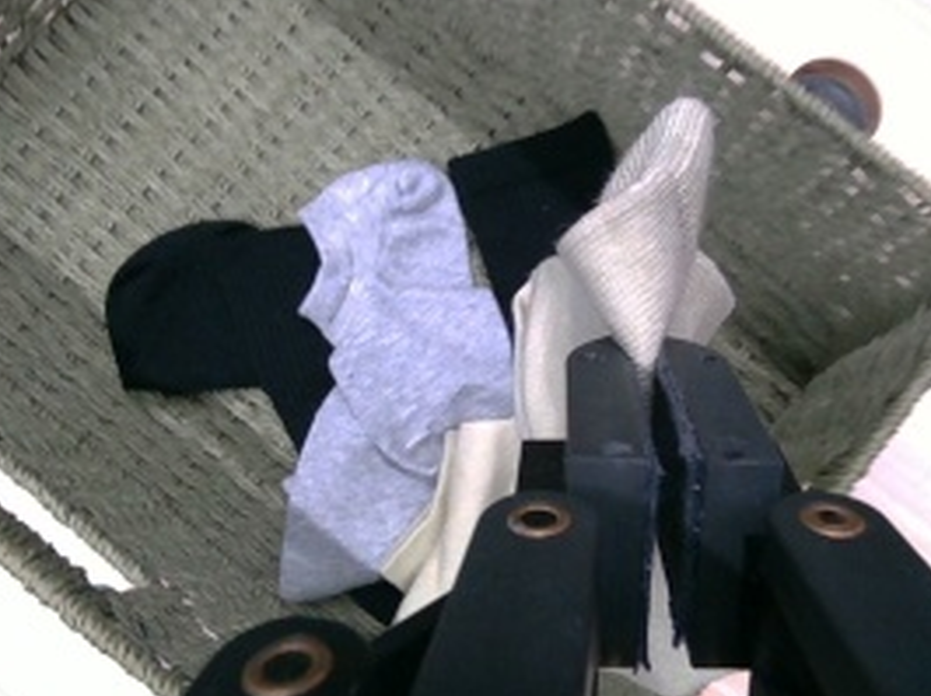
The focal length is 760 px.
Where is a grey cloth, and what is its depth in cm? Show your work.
Position in the image: (411, 327)
Edge pixels: (390, 553), (415, 162)
Apparent size = √((415 − 390)² + (553 − 162)²) = 392 px
True size ≈ 16.5 cm
Distance = focal length × true size ÷ apparent size = 760 × 16.5 ÷ 392 = 32.0 cm
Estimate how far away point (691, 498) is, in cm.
8.2
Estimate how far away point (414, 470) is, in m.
0.304
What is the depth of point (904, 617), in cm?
6.0
